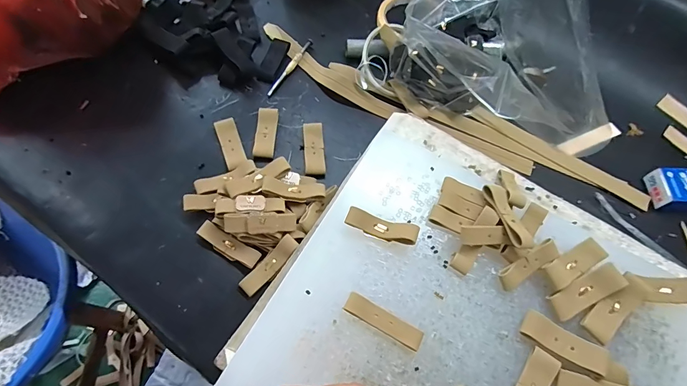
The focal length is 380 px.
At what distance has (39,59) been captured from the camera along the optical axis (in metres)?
0.396

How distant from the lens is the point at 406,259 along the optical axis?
1.012ft

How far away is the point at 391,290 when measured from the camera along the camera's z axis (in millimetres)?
297

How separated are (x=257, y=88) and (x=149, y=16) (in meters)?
0.153

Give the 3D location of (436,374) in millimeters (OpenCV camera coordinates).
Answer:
(67, 132, 273)

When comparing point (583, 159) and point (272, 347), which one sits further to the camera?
point (583, 159)

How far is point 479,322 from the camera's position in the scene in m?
0.292

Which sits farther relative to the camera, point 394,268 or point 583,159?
point 583,159

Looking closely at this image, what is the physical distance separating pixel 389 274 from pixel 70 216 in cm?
29.8

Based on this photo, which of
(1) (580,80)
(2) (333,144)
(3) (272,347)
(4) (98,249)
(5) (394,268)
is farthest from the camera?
(1) (580,80)

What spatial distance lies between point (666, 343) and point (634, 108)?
0.968ft

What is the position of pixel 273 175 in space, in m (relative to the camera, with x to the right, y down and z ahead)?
(-0.065, -0.016, 0.353)

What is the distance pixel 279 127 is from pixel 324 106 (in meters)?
0.058

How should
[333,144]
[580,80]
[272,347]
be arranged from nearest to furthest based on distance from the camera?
[272,347], [333,144], [580,80]

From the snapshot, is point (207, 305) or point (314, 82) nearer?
point (207, 305)

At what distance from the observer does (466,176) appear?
0.344m

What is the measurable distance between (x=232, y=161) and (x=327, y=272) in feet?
0.523

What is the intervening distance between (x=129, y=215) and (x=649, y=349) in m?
0.450

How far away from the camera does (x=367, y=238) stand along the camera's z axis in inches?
12.28

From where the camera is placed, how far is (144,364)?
916 millimetres

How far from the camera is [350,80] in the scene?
0.429 metres

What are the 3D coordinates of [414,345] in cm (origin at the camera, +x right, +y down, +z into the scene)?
(5.2, 11.1, 27.4)

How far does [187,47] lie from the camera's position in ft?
1.375
